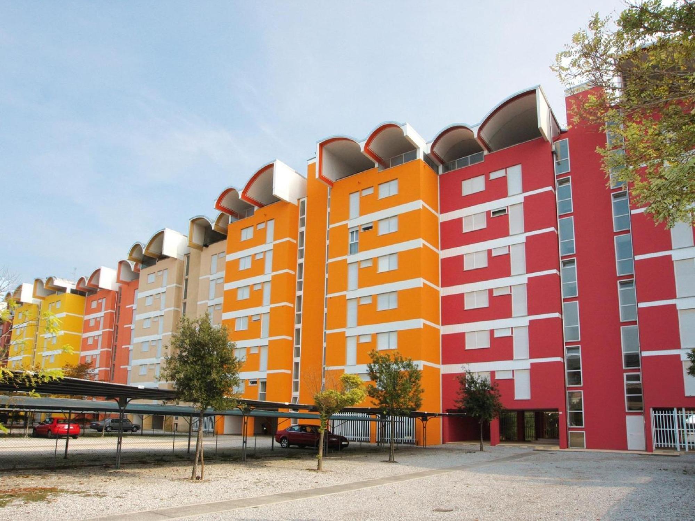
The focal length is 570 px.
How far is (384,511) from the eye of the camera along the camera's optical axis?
1284cm

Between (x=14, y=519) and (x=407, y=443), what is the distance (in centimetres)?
2964

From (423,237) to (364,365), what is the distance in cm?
1029

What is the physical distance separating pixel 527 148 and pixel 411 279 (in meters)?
12.0

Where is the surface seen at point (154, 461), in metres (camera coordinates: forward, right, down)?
(24.17, -8.18, 8.52)

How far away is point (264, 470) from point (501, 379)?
67.1 ft

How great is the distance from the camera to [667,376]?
31234 millimetres

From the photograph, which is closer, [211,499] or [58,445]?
[211,499]

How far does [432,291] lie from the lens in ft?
134

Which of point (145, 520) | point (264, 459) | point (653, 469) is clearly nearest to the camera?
point (145, 520)

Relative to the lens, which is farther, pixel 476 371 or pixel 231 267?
pixel 231 267

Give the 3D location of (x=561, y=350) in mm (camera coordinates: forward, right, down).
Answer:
(35406, 13284, 5588)

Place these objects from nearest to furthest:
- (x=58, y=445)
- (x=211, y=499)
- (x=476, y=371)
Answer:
(x=211, y=499), (x=58, y=445), (x=476, y=371)

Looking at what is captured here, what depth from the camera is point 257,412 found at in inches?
1147

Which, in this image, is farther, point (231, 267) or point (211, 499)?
point (231, 267)

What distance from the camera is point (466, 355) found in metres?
39.4

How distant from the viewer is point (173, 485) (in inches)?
666

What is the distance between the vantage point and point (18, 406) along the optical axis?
23391 millimetres

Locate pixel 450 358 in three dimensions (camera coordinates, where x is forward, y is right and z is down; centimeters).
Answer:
(4025, 729, 697)

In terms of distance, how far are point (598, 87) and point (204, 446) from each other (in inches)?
1174

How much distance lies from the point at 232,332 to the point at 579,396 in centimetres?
2907

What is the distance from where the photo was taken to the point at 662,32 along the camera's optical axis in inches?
398

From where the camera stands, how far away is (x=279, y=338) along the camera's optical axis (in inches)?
1848
